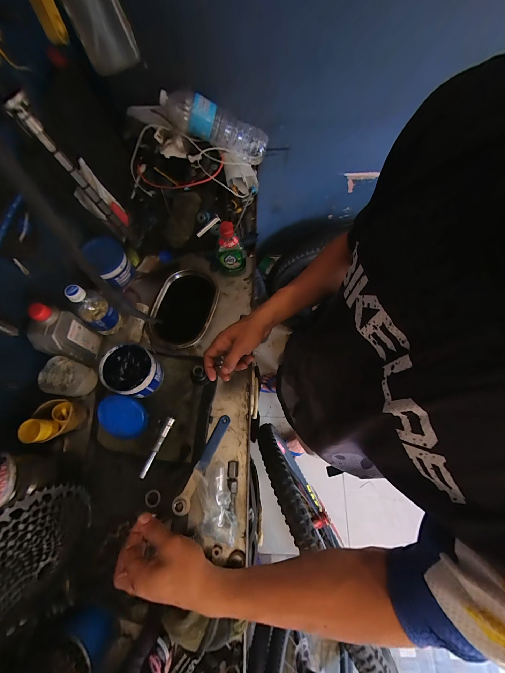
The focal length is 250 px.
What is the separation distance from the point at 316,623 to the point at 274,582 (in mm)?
55

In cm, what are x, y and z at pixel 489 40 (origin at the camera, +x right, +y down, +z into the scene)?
(73.0, -91.1, 76.9)

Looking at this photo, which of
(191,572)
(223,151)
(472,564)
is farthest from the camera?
(223,151)

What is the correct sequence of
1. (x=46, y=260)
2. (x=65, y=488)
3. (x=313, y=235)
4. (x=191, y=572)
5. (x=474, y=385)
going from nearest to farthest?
(x=474, y=385) → (x=191, y=572) → (x=65, y=488) → (x=46, y=260) → (x=313, y=235)

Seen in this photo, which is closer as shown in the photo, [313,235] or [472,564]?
[472,564]

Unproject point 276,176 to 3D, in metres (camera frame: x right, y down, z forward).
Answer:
(0.088, -0.591, 0.924)

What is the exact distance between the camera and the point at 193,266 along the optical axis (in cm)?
68.4

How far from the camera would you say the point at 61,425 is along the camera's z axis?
0.475 m

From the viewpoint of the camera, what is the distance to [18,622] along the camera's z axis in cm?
38.9

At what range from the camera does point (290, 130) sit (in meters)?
0.788

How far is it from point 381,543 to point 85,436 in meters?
1.368

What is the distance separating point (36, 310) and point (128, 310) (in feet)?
0.555

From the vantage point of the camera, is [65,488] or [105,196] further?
[105,196]

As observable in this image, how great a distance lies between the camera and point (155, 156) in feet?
2.500

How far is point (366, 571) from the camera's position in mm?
294

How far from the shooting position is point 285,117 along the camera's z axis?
742 millimetres

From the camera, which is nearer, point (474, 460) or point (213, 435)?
point (474, 460)

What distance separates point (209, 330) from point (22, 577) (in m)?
0.496

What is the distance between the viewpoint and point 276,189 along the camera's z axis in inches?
38.36

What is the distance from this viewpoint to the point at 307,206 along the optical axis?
106.2 centimetres

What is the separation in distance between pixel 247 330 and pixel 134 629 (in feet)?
1.803

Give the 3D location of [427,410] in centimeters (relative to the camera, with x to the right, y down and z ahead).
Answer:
(13.6, 5.8, 19.5)

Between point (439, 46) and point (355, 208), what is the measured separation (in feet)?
1.501
